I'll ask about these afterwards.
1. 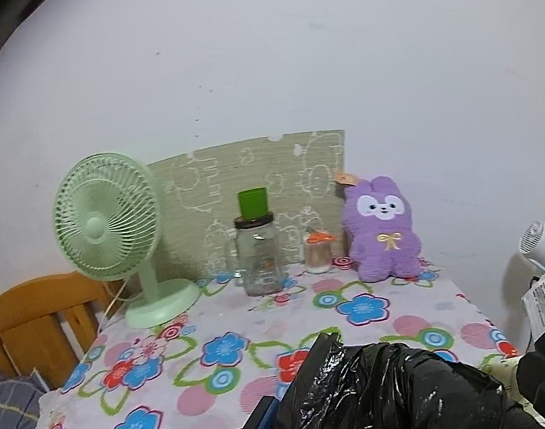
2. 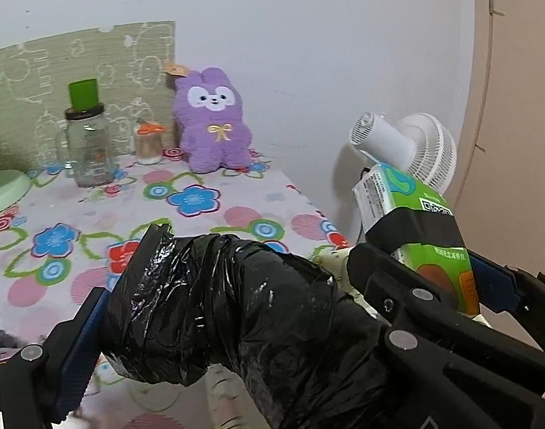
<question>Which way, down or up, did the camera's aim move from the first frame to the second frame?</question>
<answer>down</answer>
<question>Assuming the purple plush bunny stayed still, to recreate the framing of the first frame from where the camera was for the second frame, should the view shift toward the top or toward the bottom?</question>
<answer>toward the top</answer>
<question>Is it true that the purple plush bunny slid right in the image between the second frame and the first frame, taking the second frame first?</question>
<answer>yes</answer>
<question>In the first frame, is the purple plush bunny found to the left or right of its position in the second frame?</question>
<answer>right</answer>
